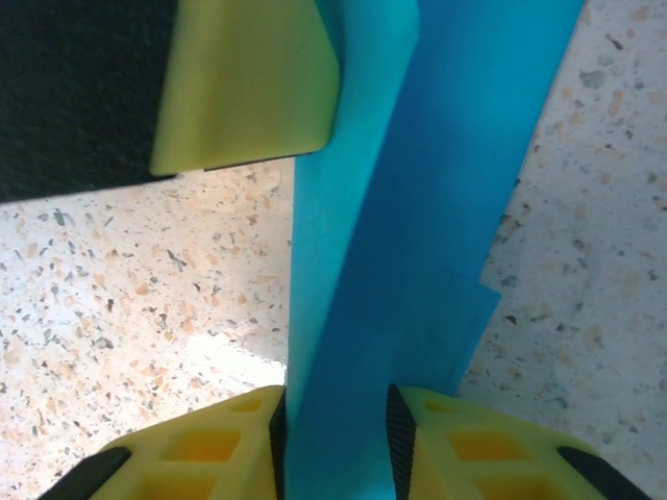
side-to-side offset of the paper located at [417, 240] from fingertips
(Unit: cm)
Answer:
right 1.5 centimeters
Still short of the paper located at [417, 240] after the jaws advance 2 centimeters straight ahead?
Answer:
no
